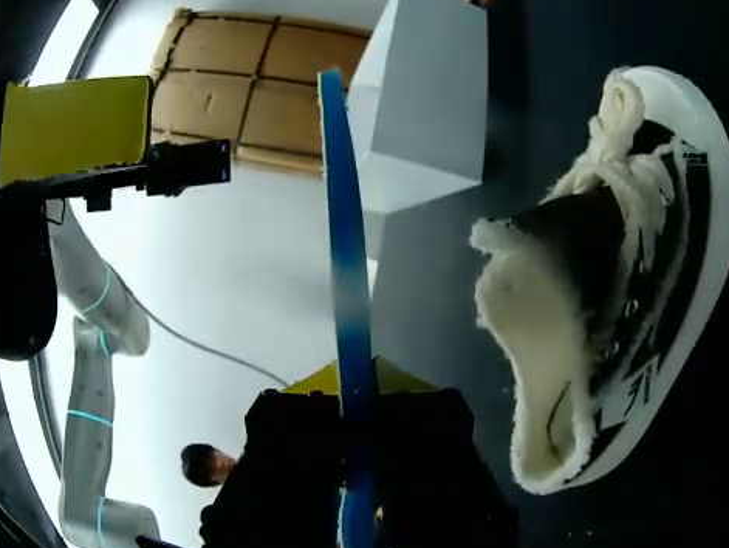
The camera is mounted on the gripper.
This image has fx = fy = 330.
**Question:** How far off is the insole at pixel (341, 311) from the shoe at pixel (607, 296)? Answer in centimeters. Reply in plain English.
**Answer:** As the crow flies, the shoe at pixel (607, 296) to the insole at pixel (341, 311) is 8.8 centimeters.

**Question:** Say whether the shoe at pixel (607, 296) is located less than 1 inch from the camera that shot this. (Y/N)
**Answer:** N

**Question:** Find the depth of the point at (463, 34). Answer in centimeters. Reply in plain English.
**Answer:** The camera sees the point at (463, 34) at a depth of 34.0 centimeters.

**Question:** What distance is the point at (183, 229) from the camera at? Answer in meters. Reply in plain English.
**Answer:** The estimated depth of the point at (183, 229) from the camera is 1.378 meters.

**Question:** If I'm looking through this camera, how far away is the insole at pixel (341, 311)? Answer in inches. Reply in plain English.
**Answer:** From where the picture was taken, the insole at pixel (341, 311) is about 3.3 inches away.

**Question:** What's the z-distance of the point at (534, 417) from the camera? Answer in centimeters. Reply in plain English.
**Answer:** The point at (534, 417) lies at roughly 16.8 centimeters from the camera.

